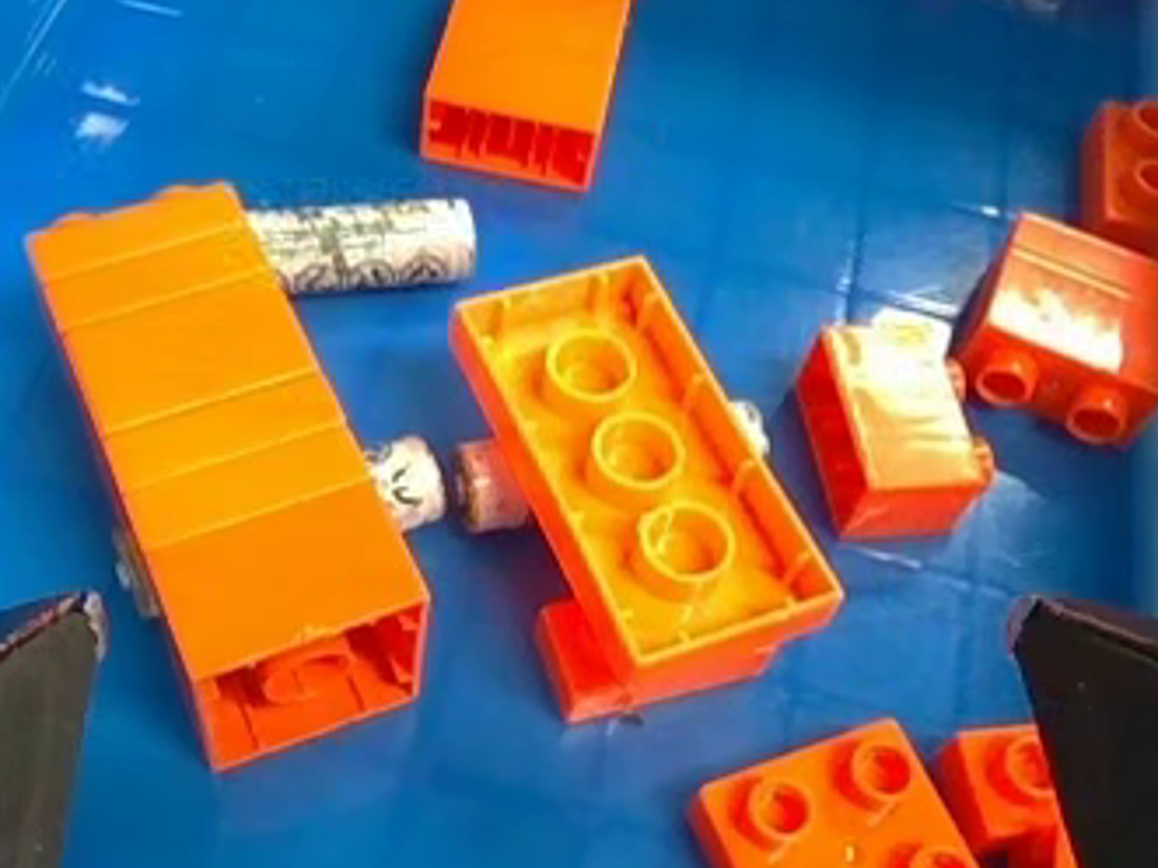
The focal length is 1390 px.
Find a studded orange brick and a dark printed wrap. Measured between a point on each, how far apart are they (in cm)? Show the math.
Studded orange brick: at (645, 470), depth ≈ 17.5 cm
Dark printed wrap: at (358, 246), depth ≈ 20.1 cm
Offset in the image plane ≈ 5.1 cm
Depth offset = 20.1 − 17.5 = 2.6 cm
Straight-line distance = √(offset in the image plane² + depth offset²) = √(5.1² + 2.6²) = 5.7 cm
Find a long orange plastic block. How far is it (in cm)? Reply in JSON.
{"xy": [225, 460], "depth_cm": 16.3}
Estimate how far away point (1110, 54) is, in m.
0.249
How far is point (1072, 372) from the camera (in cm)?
19.7
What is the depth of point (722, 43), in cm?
24.7
